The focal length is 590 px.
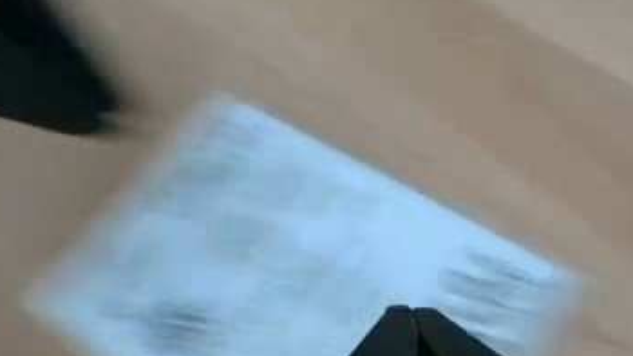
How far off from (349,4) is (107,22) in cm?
9.9

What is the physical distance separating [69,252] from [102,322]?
0.03 metres

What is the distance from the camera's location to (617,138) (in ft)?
0.57

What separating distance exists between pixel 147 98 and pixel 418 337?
0.16 m

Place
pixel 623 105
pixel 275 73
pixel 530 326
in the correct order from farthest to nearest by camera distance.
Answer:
pixel 275 73 > pixel 623 105 > pixel 530 326

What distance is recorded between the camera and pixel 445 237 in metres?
0.17

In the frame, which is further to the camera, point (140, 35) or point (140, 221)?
point (140, 35)

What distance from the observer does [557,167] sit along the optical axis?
172 mm

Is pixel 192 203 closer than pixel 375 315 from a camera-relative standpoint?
No

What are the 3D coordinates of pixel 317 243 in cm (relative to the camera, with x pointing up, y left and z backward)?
(-2.0, -0.1, -17.4)

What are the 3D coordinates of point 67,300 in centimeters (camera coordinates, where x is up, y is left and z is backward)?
(-3.8, 7.6, -18.1)

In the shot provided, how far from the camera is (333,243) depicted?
6.82 inches

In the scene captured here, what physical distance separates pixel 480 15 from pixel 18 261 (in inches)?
6.97

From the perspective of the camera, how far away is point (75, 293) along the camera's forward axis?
18.2 centimetres

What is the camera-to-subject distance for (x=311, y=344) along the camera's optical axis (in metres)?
0.16

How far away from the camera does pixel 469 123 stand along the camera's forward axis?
187 mm

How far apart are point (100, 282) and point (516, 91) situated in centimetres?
14.5

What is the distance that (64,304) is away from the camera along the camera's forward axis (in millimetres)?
181

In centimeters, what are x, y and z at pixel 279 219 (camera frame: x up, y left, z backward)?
(-1.3, 1.1, -18.1)

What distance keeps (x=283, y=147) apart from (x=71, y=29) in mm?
70

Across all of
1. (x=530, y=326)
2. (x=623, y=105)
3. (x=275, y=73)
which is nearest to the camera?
(x=530, y=326)

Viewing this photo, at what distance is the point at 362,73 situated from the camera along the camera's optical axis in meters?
0.21

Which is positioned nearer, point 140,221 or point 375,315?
point 375,315
